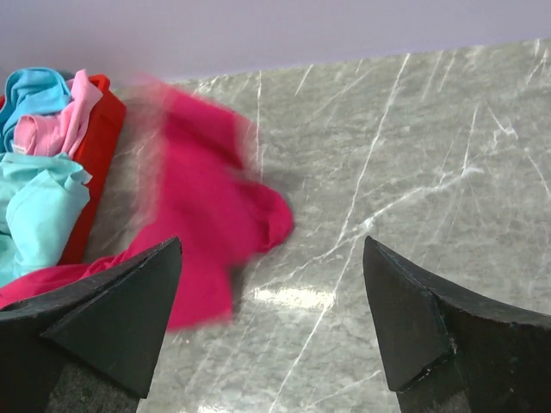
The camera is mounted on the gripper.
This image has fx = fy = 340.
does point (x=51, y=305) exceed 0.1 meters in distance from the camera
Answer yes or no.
No
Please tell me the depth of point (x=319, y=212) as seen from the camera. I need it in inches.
In camera coordinates, point (x=319, y=212) has a depth of 17.9 inches.
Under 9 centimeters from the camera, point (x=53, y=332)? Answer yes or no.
Yes
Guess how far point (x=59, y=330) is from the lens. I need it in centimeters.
The estimated depth of point (x=59, y=330) from the camera is 7.0 centimeters.
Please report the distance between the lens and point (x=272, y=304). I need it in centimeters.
From where the picture was taken, point (x=272, y=304) is about 43.0 centimeters away.
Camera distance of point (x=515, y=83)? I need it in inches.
From the lens, point (x=515, y=83) is about 17.1 inches away.
